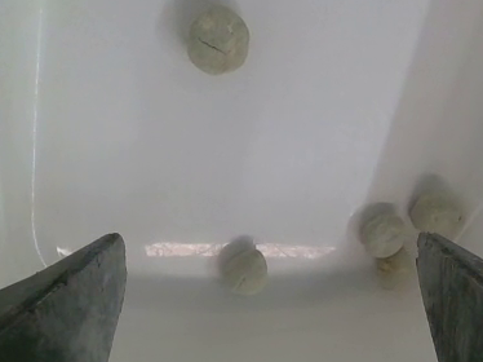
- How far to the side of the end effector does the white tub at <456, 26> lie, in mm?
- right 120 millimeters
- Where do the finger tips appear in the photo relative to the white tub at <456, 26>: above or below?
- below
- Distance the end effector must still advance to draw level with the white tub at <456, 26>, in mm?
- 204 millimeters
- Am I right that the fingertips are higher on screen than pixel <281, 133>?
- no
